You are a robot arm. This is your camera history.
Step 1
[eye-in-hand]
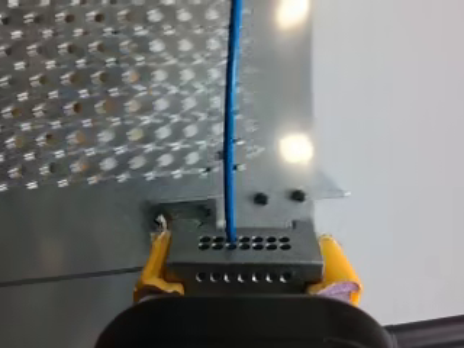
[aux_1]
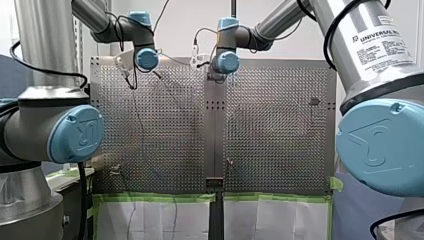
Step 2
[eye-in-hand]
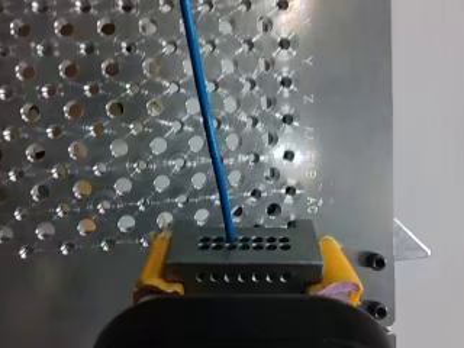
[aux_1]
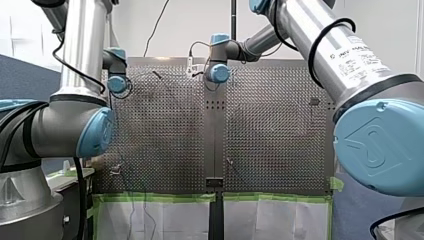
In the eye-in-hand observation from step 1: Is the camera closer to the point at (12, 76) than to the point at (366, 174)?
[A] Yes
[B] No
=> [A]
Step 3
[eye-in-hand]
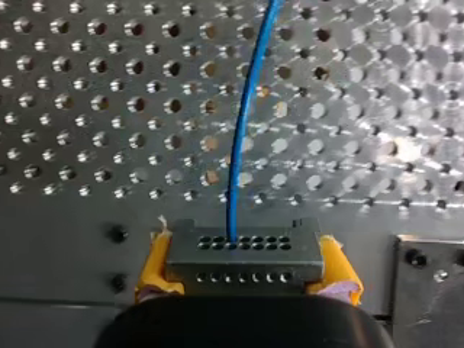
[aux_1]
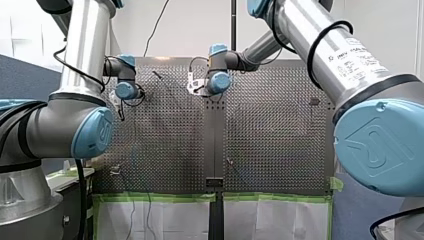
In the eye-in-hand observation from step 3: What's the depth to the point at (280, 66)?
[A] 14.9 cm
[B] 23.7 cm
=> [B]
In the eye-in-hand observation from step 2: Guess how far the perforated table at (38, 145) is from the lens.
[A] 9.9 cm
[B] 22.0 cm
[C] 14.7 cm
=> [B]
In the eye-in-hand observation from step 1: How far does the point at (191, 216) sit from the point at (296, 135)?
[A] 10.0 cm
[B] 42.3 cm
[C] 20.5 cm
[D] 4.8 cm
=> [A]
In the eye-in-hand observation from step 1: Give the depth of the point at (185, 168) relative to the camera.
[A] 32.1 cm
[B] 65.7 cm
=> [A]
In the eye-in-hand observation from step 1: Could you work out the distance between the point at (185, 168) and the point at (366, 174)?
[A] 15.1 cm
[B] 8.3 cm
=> [A]
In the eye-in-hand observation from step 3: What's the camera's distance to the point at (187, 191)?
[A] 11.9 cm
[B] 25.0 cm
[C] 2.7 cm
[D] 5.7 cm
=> [B]
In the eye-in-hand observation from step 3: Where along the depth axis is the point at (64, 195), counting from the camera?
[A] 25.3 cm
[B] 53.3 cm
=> [A]
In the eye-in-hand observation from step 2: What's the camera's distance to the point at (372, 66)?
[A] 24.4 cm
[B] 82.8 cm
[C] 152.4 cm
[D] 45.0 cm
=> [A]
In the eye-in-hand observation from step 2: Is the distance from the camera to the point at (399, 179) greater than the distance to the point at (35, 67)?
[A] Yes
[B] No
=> [A]
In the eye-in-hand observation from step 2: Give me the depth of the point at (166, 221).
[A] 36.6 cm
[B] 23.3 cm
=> [B]
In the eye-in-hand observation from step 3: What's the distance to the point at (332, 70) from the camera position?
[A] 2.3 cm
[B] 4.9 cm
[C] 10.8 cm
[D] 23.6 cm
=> [D]
